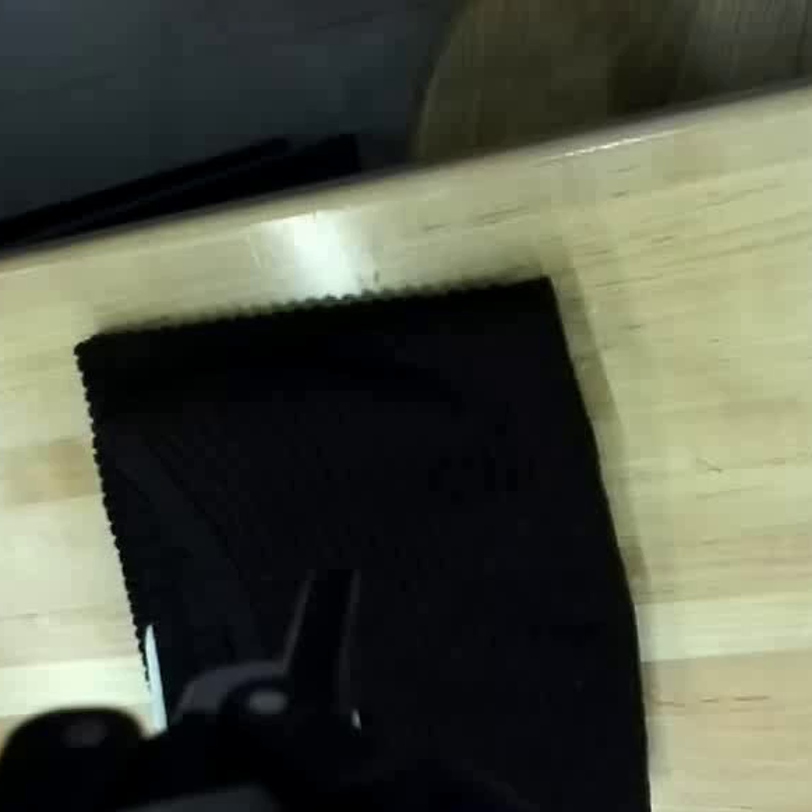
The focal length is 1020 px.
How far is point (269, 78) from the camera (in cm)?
113.5
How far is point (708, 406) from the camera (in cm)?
37.0
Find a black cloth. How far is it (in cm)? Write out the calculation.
Location: (348, 434)
Opposite edges: (132, 611), (615, 545)
Size in pixels = √((615 - 132)² + (611 - 545)²) = 487 px
True size ≈ 19.3 cm
Distance = focal length · true size / size in pixels = 1020 · 19.3 / 487 = 40.4 cm
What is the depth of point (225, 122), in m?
1.163
